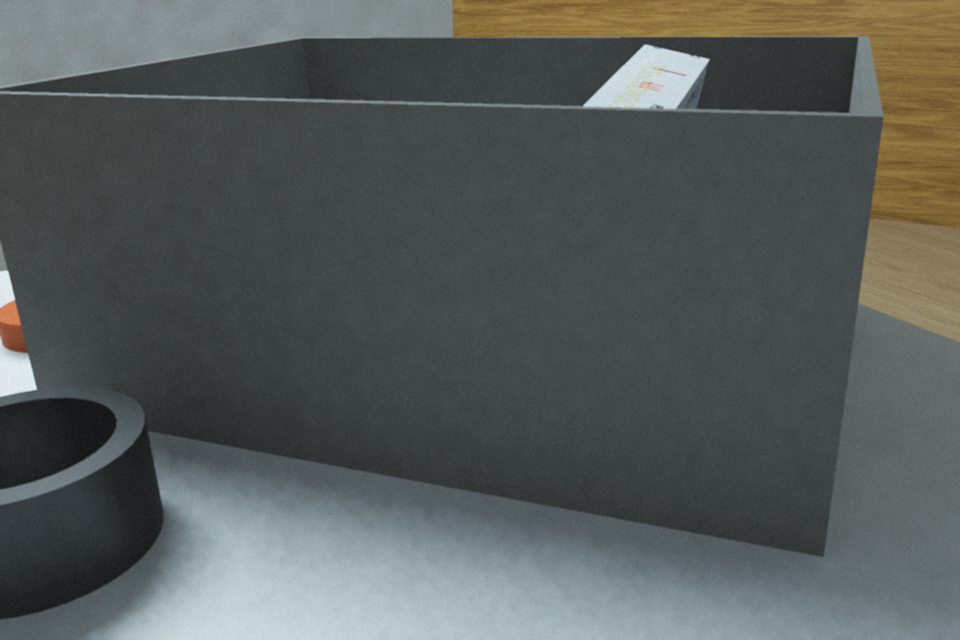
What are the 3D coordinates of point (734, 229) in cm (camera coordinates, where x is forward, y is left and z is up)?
(31.5, -9.0, 3.2)

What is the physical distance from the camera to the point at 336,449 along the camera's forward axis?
41.9cm

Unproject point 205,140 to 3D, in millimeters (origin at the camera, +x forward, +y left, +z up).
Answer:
(382, 118, 77)

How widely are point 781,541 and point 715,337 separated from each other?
0.09 meters

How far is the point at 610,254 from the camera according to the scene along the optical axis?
0.34 m

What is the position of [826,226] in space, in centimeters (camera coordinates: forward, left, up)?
(30.3, -11.8, 3.2)

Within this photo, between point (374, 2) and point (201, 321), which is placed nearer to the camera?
point (201, 321)

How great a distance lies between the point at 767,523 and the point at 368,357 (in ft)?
0.59

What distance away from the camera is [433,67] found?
25.39 inches

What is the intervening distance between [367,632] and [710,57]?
1.393ft

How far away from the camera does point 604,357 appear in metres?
0.35

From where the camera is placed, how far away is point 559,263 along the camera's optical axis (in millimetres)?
344

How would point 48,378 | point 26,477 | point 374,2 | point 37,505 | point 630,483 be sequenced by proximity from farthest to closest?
point 374,2 → point 48,378 → point 26,477 → point 630,483 → point 37,505

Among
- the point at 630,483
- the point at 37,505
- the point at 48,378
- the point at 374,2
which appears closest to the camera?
the point at 37,505

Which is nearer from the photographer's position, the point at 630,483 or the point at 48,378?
the point at 630,483

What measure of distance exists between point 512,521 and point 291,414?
0.12m

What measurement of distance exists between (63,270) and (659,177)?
29.8 cm

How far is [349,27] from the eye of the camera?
1.05 meters

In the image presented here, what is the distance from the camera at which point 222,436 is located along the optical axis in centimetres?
44.3

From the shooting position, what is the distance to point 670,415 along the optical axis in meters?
0.35

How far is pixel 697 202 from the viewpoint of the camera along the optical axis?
31.6cm

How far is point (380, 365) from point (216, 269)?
8.9 cm

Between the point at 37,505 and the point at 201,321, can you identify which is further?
the point at 201,321
